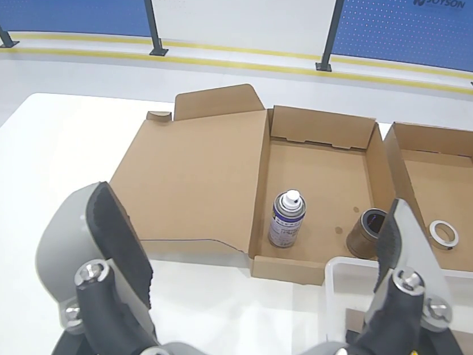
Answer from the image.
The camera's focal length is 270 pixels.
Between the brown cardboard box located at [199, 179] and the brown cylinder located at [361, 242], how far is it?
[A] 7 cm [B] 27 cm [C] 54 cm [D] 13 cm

B

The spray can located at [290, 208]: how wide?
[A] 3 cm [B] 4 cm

B

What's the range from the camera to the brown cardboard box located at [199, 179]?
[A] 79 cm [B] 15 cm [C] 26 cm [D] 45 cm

D

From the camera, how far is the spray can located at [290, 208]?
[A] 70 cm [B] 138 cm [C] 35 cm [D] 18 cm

C

